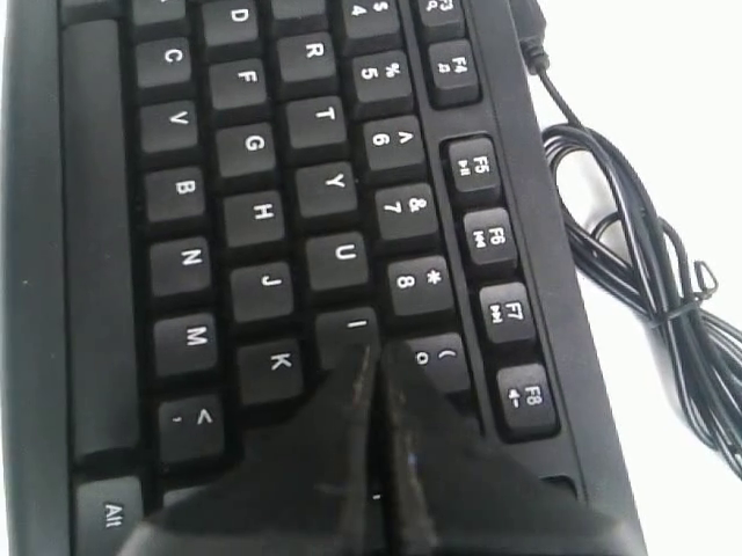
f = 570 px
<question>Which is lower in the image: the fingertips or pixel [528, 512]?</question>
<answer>Pixel [528, 512]</answer>
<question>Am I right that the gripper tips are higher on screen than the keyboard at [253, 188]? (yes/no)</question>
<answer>No</answer>
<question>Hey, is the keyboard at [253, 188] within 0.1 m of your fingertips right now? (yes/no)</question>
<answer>Yes</answer>
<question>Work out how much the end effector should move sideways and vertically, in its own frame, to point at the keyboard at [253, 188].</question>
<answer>0.031 m left, then 0.039 m up</answer>
